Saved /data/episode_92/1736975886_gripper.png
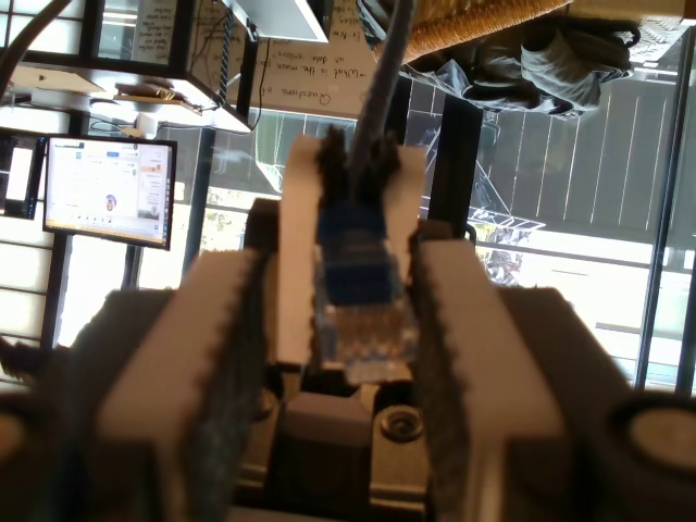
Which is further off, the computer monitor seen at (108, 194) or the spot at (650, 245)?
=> The spot at (650, 245)
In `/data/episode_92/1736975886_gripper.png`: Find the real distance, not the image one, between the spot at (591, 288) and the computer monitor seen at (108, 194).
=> Around 2.18 m
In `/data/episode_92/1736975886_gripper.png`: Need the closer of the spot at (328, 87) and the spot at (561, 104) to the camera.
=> The spot at (561, 104)
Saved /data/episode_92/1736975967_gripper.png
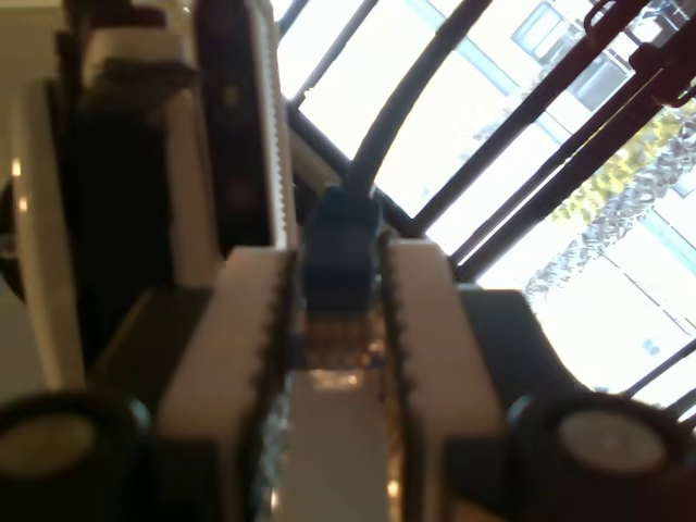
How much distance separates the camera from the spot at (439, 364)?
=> Around 0.08 m
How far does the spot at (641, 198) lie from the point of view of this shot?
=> Around 2.92 m
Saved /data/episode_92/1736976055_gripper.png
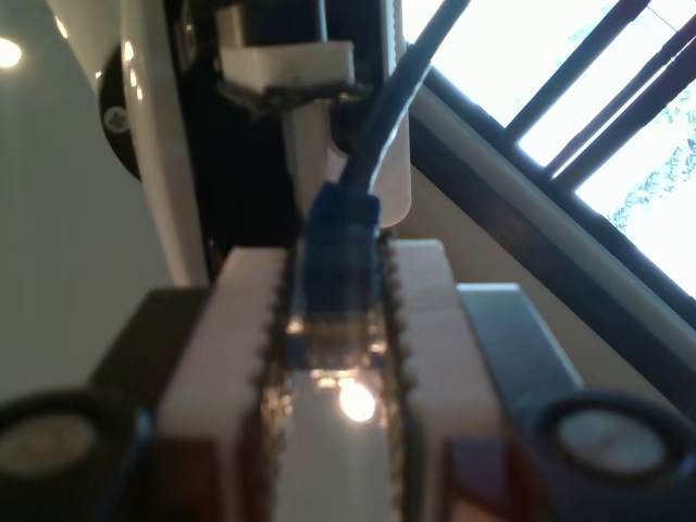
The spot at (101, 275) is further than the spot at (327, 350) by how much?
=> Around 2.28 m
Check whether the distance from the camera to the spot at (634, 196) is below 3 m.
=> Yes
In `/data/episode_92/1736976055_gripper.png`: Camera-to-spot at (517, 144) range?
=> Around 2.52 m
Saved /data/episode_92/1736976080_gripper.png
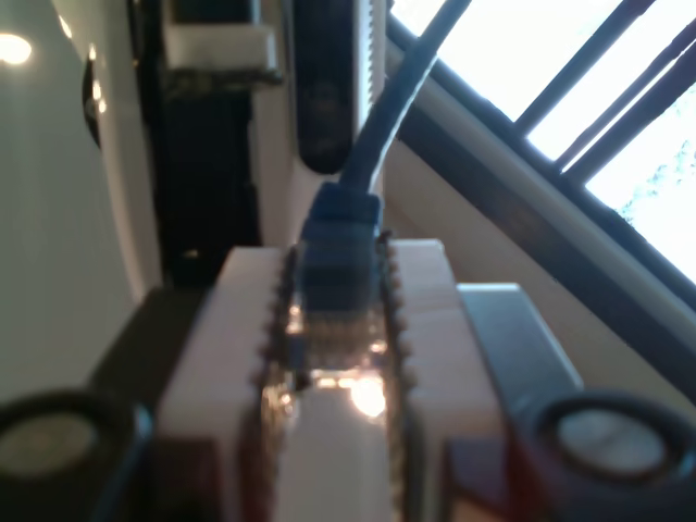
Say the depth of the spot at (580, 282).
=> Around 2.46 m
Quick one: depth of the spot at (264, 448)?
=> Around 0.08 m
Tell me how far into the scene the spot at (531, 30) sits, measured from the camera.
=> Around 2.44 m
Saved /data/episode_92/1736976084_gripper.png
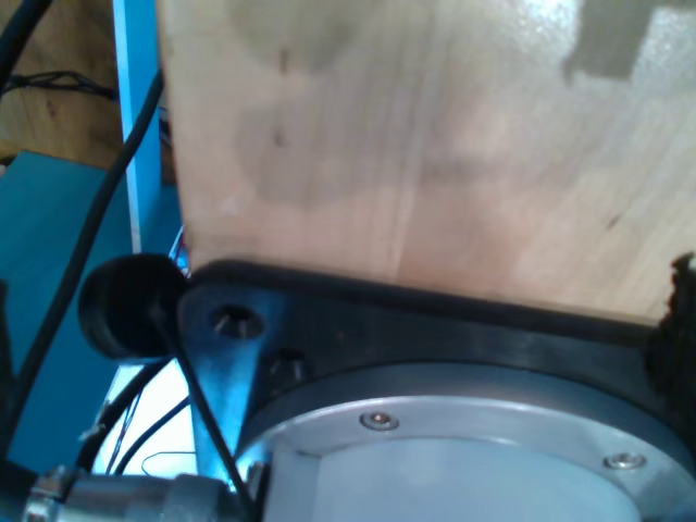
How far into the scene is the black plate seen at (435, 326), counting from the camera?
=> Around 0.14 m
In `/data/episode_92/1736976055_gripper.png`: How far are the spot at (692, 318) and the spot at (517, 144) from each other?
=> Around 0.91 m
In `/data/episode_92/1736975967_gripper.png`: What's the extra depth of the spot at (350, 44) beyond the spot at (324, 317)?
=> Around 2.95 m
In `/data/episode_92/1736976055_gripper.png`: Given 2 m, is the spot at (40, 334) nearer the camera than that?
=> No
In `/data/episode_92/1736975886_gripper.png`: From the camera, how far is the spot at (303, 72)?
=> Around 2.55 m
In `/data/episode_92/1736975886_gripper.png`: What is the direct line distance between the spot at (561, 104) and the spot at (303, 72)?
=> Around 0.97 m
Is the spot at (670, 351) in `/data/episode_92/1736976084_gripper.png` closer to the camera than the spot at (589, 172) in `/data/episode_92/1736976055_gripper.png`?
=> Yes
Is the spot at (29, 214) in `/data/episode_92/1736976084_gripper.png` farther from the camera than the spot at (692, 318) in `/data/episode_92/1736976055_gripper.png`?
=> No
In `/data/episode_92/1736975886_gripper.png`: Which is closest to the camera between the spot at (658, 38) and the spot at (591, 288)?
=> The spot at (658, 38)
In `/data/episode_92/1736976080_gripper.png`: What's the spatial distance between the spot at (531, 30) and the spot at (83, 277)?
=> Around 1.91 m
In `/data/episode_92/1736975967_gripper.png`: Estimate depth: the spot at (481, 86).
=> Around 2.91 m
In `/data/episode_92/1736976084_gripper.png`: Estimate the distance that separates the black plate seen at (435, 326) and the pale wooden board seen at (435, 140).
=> Around 0.04 m
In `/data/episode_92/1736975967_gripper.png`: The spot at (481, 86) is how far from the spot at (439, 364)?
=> Around 3.00 m
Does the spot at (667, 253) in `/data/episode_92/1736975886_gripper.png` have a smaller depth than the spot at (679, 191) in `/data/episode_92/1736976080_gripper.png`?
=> No
